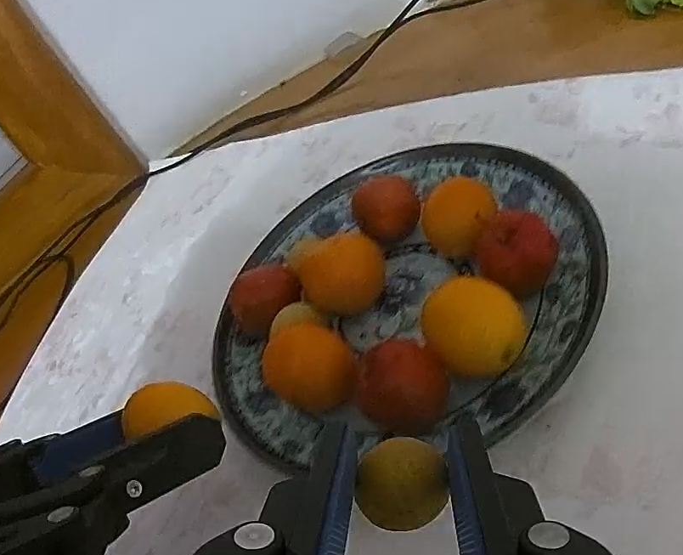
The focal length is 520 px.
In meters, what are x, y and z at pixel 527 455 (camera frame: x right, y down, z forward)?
(0.060, 0.059, 0.158)

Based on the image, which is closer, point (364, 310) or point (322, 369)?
point (322, 369)

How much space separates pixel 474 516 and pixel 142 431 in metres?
0.125

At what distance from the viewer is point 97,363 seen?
318 mm

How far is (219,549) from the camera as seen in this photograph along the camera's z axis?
0.074 m

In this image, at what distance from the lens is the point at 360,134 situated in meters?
0.351

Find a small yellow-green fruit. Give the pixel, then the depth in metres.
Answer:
[402, 484], 0.109 metres

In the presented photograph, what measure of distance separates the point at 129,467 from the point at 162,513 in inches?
3.77

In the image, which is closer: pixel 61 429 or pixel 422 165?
pixel 422 165

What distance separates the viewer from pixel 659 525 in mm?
121

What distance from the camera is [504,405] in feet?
0.533

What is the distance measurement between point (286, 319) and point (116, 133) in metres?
0.383

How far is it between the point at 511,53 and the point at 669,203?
0.671 feet

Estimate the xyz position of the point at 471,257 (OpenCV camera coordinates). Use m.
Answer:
(0.055, -0.009, 0.218)

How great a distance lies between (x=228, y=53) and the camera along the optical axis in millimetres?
475

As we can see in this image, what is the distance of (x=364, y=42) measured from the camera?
473 mm

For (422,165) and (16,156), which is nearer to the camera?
(422,165)

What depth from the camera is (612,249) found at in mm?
193
